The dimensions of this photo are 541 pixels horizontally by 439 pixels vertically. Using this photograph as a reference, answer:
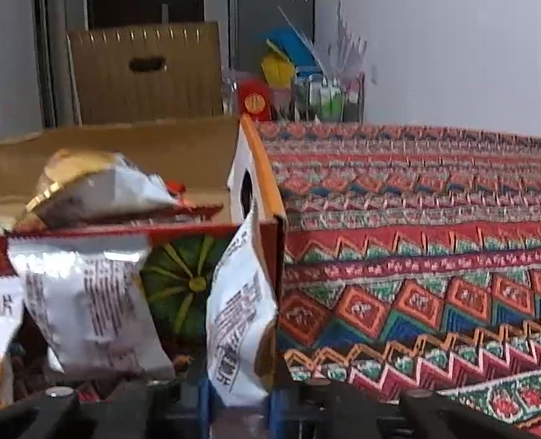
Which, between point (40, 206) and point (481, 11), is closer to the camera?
point (40, 206)

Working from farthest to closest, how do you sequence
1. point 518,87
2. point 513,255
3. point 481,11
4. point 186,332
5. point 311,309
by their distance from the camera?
point 481,11
point 518,87
point 513,255
point 311,309
point 186,332

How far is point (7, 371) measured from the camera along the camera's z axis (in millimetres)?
167

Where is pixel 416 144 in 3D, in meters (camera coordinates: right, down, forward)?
(0.200, -0.103, 0.613)

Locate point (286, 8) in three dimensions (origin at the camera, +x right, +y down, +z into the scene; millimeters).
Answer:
(119, -1383, 2837)

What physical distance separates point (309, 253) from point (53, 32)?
3.954 meters

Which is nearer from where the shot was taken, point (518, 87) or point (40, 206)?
point (40, 206)

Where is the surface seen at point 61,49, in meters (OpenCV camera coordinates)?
(-1.806, -1.526, 3.620)

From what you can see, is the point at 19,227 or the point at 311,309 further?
the point at 311,309

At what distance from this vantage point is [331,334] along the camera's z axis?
23.8cm

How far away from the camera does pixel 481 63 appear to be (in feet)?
3.451

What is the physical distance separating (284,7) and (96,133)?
9.148 feet

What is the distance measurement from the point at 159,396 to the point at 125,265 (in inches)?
3.37

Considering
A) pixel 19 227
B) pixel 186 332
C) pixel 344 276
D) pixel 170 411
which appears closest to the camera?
pixel 170 411

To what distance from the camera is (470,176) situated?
0.498 meters

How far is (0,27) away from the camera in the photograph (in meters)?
2.402

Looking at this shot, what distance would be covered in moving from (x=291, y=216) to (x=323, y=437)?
29.4cm

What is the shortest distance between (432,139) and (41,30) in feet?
11.475

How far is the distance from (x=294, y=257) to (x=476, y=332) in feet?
0.431

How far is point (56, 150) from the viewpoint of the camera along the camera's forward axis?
38.9 cm

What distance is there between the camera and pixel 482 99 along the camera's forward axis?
1.070m

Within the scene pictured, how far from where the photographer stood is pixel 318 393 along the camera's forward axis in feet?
0.322

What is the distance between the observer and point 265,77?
2.649m
